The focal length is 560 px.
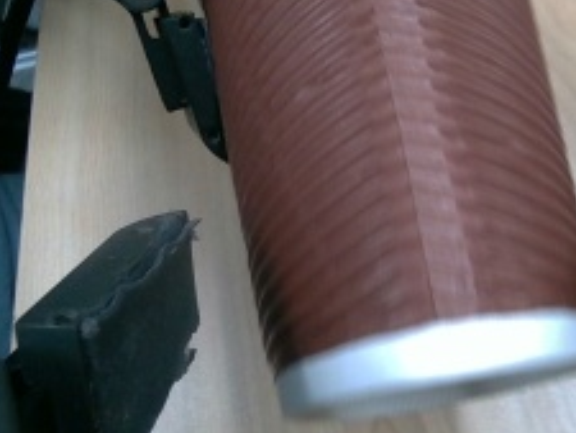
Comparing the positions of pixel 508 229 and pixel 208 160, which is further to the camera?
pixel 208 160

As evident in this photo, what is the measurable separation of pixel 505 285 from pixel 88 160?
0.22 meters

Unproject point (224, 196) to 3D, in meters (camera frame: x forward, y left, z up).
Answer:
(0.235, 0.025, 0.009)

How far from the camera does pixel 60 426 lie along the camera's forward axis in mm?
71

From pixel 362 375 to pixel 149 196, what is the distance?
0.586ft

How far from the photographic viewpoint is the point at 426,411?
17.6cm

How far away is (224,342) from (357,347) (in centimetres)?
12.8

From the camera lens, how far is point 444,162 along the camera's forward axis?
0.271 ft

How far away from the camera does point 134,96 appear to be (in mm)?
274

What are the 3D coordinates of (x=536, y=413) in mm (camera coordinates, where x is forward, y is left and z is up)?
(169, -79, -63)

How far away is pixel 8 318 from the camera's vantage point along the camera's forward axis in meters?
0.24

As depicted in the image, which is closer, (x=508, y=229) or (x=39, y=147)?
(x=508, y=229)

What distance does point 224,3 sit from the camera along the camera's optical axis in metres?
0.11

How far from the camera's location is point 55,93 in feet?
0.94

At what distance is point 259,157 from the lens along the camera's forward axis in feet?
0.33

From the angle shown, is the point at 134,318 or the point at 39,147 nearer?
the point at 134,318

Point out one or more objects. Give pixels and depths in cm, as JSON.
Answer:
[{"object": "cup", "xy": [395, 162], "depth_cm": 8.4}]

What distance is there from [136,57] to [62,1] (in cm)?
7.1
